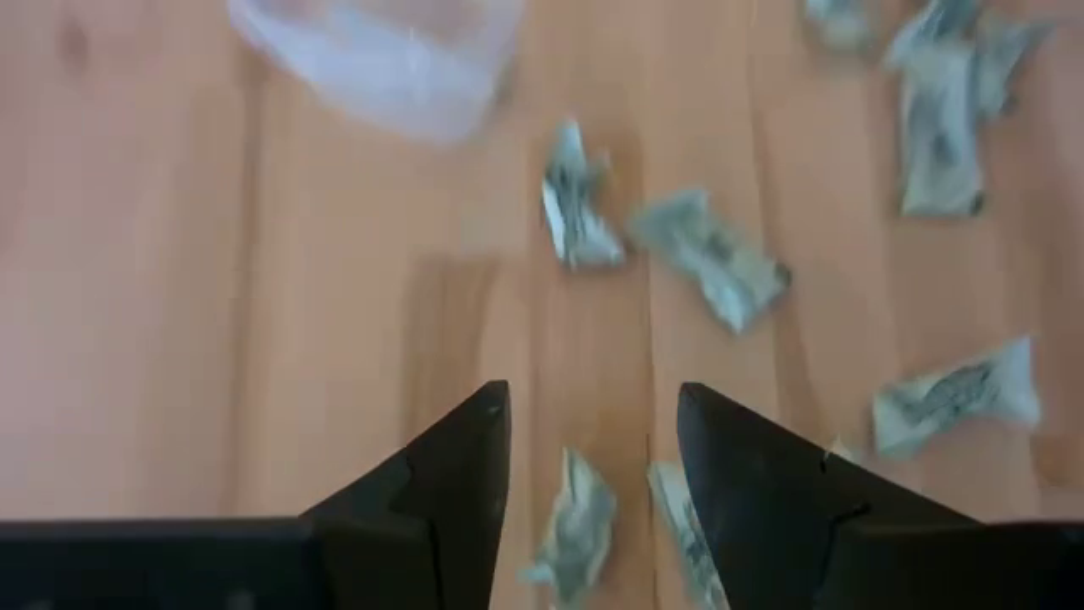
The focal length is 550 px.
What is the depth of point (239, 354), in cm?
18.5
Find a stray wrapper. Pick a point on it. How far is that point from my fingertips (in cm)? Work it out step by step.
Where the fingertips would meet: at (597, 406), depth ~ 11.0 cm
Stray wrapper: at (984, 388), depth ~ 18.5 cm
Ahead = object depth - fingertip depth = 18.5 - 11.0 = 7.5 cm
Right of the fingertips ~ 13.9 cm
Down from the fingertips ~ 0.8 cm
Straight-line distance = sqrt(ahead**2 + right**2 + down**2) = sqrt(7.5**2 + 13.9**2 + 0.8**2) = 15.8 cm
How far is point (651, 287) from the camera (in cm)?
19.6
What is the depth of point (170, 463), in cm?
17.8
